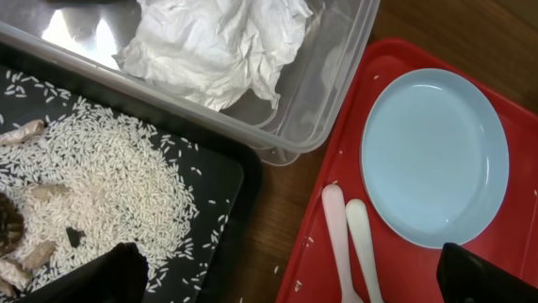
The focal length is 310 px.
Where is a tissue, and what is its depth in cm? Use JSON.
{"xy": [215, 42], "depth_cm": 23.6}
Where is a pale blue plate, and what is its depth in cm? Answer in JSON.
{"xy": [435, 164], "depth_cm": 33.3}
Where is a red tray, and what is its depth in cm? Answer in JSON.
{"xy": [513, 243], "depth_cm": 35.6}
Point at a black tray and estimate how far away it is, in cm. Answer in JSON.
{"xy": [230, 181], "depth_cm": 27.3}
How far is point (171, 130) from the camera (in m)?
0.261
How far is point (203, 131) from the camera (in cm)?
25.8
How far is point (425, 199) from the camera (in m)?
0.325
